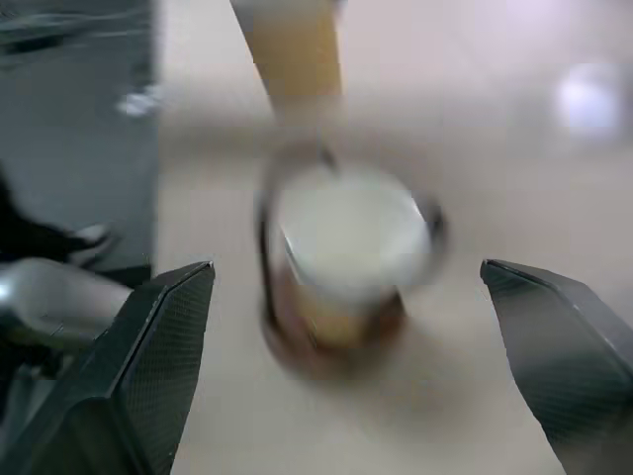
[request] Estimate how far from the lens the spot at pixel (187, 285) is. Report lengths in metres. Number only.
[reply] 0.08
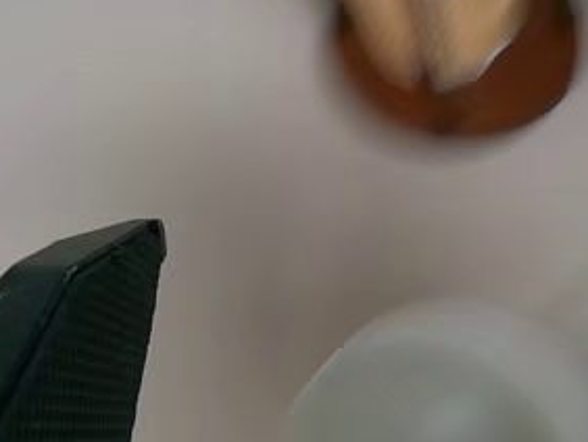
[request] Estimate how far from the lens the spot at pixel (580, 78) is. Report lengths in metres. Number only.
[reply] 0.31
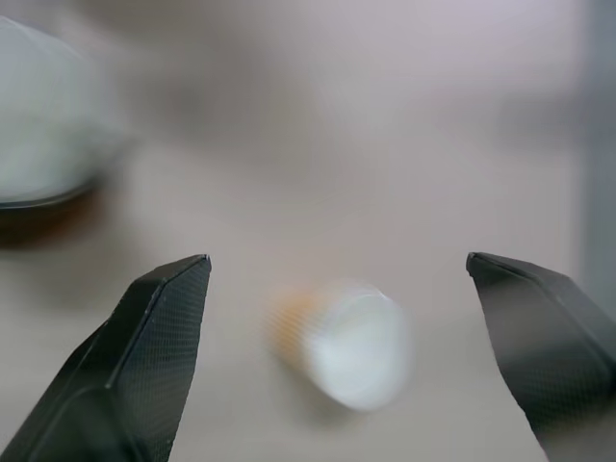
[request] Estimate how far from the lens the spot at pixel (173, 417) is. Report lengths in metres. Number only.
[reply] 0.07
